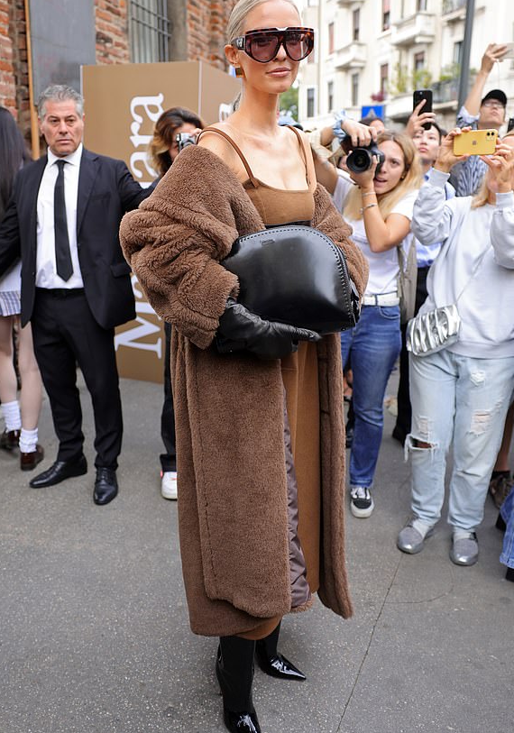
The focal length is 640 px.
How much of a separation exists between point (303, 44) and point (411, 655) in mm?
2170

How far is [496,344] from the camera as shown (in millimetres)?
2944

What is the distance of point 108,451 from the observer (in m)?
3.74

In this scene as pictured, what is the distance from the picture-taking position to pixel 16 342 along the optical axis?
5.44 metres

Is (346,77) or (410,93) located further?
(346,77)

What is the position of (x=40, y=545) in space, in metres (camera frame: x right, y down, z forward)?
(-1.09, 0.89, 3.17)

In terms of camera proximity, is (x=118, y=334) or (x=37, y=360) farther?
(x=118, y=334)

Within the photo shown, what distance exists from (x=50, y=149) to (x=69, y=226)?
0.44m

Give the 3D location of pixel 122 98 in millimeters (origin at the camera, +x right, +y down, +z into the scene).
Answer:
(-1066, -2116, 5025)

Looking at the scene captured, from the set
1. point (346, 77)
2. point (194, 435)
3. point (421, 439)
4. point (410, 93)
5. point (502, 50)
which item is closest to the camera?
point (194, 435)

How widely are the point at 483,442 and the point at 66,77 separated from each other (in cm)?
458

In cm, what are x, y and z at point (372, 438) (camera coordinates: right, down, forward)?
(65, 40, 355)

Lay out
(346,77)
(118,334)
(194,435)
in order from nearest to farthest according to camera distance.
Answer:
(194,435) → (118,334) → (346,77)

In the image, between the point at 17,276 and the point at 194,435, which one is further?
the point at 17,276

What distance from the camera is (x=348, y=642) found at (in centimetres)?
252

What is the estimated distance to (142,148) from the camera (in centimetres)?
505

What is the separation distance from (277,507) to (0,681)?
4.33ft

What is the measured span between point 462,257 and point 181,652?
210 centimetres

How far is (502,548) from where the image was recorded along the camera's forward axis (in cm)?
308

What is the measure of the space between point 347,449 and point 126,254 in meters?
3.00

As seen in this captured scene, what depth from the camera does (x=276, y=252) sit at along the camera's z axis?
161cm

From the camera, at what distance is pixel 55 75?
17.3 feet

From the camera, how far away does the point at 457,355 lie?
3016 mm
